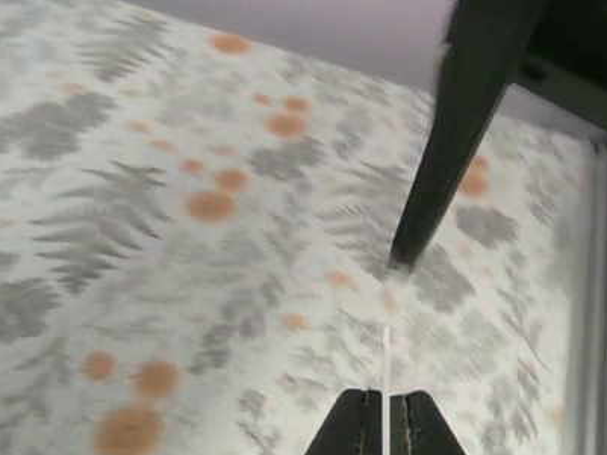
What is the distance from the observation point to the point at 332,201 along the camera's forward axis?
0.597 meters

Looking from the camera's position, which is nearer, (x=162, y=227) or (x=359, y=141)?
(x=162, y=227)

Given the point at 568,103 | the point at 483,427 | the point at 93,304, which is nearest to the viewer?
the point at 568,103

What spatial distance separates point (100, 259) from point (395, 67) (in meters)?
0.468

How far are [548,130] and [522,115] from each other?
0.062 metres

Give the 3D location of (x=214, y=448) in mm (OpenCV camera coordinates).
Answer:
(-53, 135, 418)

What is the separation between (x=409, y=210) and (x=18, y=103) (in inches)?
23.62

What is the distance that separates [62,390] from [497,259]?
35.4 cm

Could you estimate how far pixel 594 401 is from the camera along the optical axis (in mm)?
466

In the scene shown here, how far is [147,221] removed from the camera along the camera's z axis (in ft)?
1.825

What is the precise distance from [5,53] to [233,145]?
0.916 feet

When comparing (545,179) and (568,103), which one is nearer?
(568,103)

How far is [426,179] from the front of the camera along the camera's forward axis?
5.60 inches

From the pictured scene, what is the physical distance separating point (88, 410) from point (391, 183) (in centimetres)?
33.1

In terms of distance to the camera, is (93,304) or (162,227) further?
(162,227)

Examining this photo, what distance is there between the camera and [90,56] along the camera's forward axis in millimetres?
732

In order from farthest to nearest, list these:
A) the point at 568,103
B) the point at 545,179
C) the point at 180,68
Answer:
the point at 180,68, the point at 545,179, the point at 568,103

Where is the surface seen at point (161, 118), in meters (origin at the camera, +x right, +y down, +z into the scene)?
(-0.139, -0.109, 0.662)

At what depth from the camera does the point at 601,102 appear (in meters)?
0.169

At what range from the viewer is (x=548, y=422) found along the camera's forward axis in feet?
1.477

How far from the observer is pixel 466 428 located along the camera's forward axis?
441 millimetres

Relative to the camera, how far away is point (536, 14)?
13.2 cm

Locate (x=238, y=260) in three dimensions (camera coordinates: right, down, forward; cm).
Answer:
(-5.0, 2.6, 53.4)
